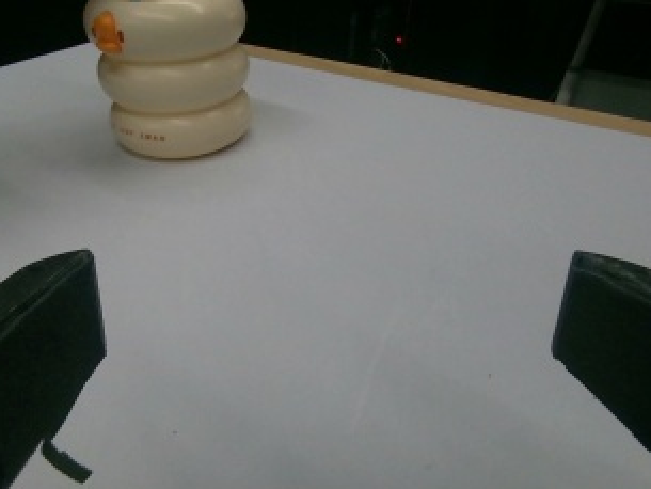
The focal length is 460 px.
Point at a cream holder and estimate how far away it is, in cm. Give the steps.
Pixel: (171, 62)
Edges: (99, 77), (244, 77)
Size in pixels = 244 - 99 = 145 px
Real size ≈ 9.3 cm
Depth = focal length * real size / size in pixels = 460 * 9.3 / 145 = 29.5 cm
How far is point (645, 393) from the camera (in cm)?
7.1
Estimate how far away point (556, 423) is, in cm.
16.1
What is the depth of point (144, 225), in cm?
26.0
